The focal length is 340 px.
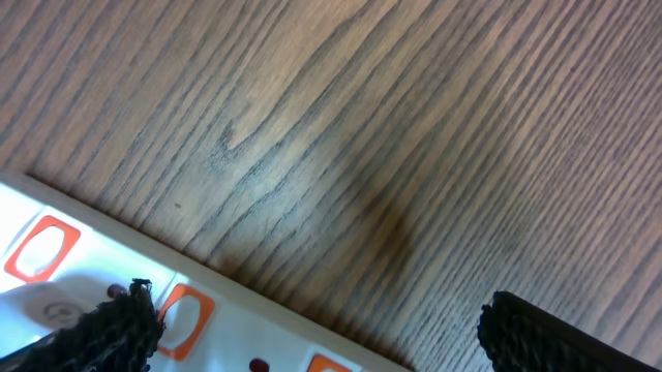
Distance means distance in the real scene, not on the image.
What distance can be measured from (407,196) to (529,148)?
0.052 metres

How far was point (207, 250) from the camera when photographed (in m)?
0.136

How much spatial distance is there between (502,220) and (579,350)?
7.6cm

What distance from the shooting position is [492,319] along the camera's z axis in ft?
0.308

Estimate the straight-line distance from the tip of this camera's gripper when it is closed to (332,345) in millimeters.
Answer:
33

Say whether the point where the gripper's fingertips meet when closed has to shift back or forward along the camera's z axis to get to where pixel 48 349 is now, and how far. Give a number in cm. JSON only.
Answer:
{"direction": "back", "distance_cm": 3.5}

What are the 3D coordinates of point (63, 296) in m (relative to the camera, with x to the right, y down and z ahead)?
(-0.079, 0.034, 0.099)

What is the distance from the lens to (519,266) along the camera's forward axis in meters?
0.133

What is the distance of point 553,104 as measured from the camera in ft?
0.436

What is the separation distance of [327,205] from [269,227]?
25 millimetres

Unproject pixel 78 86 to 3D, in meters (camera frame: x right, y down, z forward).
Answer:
(-0.105, -0.041, 0.139)

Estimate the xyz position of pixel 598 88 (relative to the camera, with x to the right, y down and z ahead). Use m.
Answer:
(0.108, -0.038, 0.132)

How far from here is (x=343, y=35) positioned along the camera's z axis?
0.449ft

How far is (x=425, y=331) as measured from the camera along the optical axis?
0.439 feet

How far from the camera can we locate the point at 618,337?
5.16 inches

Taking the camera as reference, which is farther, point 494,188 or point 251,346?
point 494,188

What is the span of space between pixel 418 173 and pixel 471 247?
0.120 ft

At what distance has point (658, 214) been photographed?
13.1 cm

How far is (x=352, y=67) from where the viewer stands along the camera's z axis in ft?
0.448

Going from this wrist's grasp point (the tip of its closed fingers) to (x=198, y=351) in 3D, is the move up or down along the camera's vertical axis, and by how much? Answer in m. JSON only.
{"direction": "down", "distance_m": 0.021}

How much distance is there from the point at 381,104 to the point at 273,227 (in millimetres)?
66

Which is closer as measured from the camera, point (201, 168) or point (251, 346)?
point (251, 346)

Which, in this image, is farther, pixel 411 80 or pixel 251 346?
pixel 411 80

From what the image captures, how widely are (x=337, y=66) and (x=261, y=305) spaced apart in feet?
0.320

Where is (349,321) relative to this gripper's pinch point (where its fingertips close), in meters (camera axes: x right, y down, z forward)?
(0.009, 0.020, 0.040)
